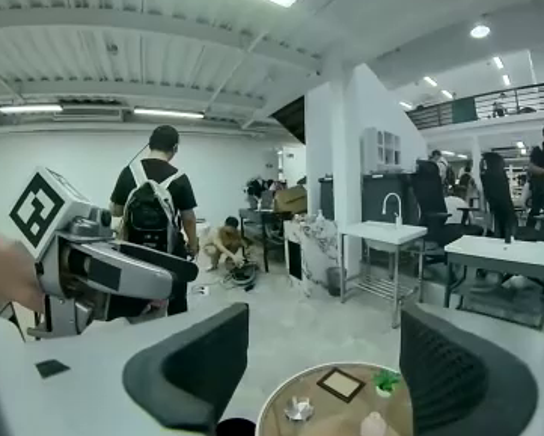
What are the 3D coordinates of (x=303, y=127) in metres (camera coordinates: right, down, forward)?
(0.611, -1.874, 4.476)

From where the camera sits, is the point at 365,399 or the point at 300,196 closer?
the point at 365,399

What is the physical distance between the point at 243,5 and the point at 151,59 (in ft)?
5.302

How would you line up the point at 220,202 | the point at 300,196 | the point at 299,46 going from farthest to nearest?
the point at 220,202, the point at 300,196, the point at 299,46

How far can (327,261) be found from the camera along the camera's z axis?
2528mm

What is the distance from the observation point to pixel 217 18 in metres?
1.851

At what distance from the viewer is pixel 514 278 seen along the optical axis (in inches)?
48.00

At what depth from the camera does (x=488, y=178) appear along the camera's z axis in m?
1.281

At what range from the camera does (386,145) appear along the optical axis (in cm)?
368.1

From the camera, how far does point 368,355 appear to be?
1434 mm

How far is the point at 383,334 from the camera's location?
1.623 meters

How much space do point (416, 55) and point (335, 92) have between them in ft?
17.878

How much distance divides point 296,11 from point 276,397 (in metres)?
2.804

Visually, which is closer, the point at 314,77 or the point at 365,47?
the point at 365,47

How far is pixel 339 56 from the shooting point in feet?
7.215

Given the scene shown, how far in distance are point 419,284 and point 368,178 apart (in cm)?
128.1

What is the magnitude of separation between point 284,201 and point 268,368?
8.431 ft

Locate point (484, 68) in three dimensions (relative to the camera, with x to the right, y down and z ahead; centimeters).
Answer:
(602.3, -435.5, 398.9)

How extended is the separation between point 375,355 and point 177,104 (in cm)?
483.9

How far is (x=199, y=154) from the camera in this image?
5087 millimetres

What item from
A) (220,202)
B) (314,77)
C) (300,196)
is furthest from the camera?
(220,202)

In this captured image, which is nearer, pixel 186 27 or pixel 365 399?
pixel 365 399

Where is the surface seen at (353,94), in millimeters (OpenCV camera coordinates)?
(912, -1456, 2321)
